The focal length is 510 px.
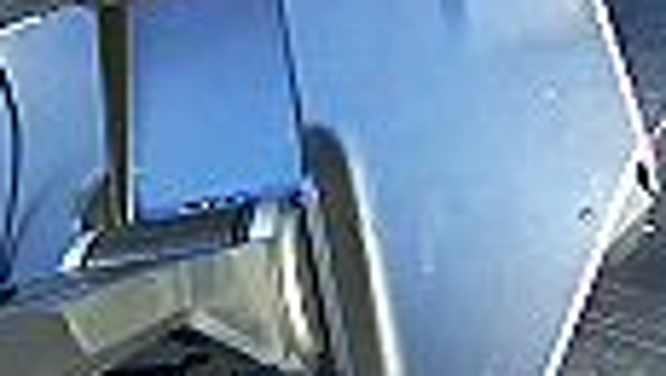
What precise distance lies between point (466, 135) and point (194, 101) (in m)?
0.247

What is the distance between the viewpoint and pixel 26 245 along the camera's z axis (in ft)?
1.529

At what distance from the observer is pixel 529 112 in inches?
15.32

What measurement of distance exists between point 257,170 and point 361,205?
0.341 ft

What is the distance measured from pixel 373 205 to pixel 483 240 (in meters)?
0.082

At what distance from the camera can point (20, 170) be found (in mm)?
472

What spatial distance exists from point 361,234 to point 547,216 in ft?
0.428

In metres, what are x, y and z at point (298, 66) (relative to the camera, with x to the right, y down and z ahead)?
(-0.030, -0.103, 0.426)

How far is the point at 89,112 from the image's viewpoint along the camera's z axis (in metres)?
0.466

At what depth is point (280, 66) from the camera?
18.07 inches

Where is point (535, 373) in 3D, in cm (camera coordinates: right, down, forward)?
(13.8, 12.8, 37.9)

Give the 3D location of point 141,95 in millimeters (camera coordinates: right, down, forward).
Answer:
(-191, -93, 481)

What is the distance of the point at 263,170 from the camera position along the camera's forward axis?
1.476 feet

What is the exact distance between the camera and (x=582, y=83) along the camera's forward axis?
0.384 meters

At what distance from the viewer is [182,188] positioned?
46.3 centimetres

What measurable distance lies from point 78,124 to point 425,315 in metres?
0.362

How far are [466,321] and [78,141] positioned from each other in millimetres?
380

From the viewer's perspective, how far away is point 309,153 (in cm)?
41.7
